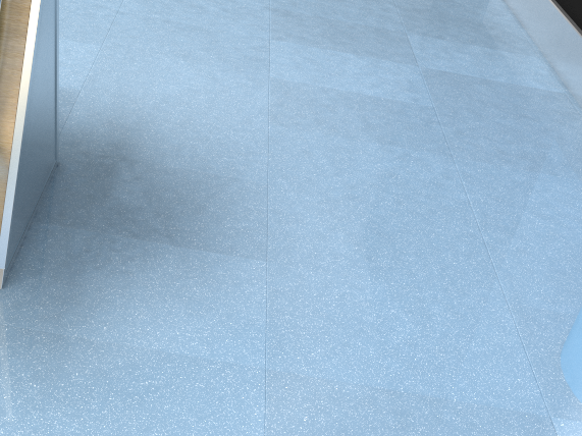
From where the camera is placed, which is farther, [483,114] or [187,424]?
[483,114]

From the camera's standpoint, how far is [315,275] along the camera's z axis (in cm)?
268

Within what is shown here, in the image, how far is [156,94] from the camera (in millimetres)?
3558

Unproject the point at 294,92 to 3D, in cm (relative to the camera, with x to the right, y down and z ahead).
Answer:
(1, -53, 387)

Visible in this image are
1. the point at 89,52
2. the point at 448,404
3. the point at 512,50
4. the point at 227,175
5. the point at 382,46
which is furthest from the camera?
the point at 512,50

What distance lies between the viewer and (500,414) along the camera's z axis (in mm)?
2314

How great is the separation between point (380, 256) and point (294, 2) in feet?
8.19

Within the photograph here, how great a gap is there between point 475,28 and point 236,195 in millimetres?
2735

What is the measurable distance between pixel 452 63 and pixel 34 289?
113 inches

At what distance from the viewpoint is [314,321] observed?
8.14ft

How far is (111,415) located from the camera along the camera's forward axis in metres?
2.00

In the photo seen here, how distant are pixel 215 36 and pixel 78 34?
665 millimetres

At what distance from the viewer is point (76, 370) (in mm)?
2103

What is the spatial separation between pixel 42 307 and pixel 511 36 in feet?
12.2

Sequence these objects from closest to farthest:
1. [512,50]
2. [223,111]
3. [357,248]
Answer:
[357,248]
[223,111]
[512,50]

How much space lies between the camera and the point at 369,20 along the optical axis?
496 centimetres

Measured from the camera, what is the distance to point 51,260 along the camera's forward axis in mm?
2459

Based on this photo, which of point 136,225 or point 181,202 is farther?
point 181,202

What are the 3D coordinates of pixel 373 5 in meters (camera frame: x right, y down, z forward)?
(0.46, -1.21, 5.22)

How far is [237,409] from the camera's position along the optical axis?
6.93 ft

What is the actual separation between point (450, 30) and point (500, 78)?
26.2 inches

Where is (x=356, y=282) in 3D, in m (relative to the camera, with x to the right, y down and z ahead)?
(0.19, 0.19, 2.69)

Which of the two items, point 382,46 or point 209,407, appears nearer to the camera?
point 209,407
